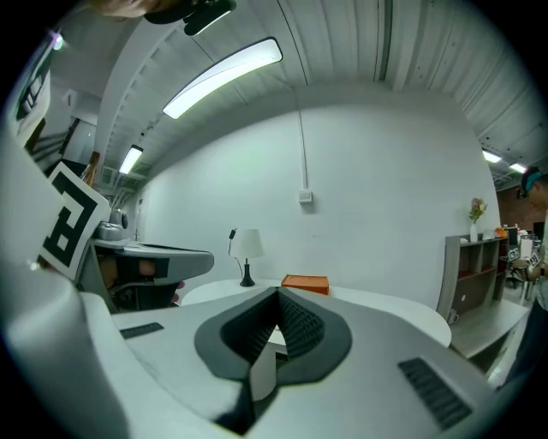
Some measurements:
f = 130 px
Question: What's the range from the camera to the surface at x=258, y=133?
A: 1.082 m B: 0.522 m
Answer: A

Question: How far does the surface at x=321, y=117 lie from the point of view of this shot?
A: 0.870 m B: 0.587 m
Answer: A

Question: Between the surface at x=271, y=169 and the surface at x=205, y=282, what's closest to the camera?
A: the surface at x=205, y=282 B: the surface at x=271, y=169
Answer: B

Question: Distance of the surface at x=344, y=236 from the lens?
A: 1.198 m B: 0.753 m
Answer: B

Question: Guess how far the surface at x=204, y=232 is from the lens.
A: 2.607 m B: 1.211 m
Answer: B

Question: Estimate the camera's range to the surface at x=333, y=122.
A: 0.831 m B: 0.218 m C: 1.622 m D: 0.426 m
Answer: A

